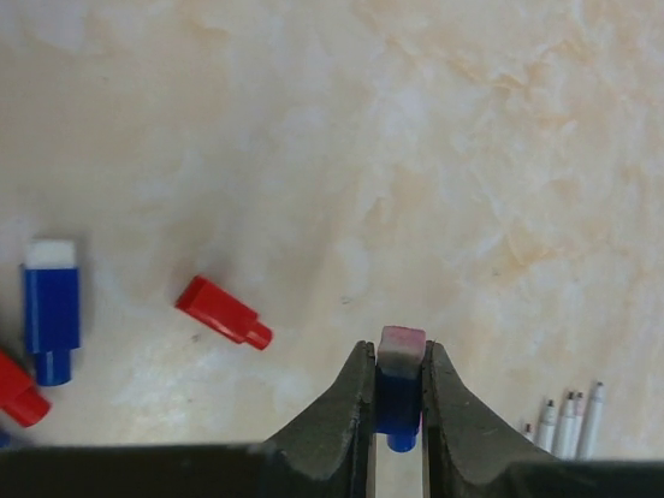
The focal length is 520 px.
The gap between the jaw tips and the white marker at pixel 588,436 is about 28.7 centimeters.
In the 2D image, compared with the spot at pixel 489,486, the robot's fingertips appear higher.
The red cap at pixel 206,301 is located 7.0 centimeters from the end effector's fingertips.
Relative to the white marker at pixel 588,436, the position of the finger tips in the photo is higher.
